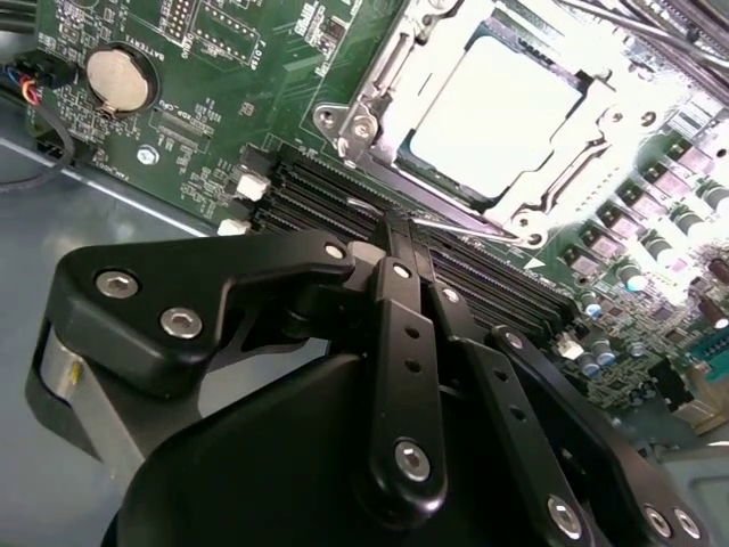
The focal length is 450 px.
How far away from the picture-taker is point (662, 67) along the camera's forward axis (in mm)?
141

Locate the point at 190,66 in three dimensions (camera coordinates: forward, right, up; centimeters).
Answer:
(15.0, -5.8, 6.9)

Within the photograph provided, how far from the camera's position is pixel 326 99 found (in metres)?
0.154

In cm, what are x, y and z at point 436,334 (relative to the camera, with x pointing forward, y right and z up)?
(10.8, 1.8, -1.5)

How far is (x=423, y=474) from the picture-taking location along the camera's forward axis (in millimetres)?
62

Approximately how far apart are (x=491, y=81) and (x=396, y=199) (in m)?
0.053

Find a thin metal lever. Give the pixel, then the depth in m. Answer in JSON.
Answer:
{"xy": [456, 226], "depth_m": 0.179}

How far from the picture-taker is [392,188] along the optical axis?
0.557ft

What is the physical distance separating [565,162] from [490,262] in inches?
1.94

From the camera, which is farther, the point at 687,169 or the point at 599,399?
the point at 599,399

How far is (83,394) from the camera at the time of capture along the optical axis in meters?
0.071

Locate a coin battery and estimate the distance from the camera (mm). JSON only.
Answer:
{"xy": [121, 76], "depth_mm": 147}

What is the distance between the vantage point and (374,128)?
0.501 feet

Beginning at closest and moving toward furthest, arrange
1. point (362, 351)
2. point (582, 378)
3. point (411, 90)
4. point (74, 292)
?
point (74, 292), point (362, 351), point (411, 90), point (582, 378)

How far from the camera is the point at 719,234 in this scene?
0.175 m

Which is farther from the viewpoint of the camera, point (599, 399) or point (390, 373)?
point (599, 399)

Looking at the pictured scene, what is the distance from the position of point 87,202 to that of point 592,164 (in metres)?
0.181

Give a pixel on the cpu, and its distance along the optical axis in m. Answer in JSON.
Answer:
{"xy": [501, 114], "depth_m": 0.146}

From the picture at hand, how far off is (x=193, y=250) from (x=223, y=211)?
9.8cm

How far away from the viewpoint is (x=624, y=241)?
0.583ft
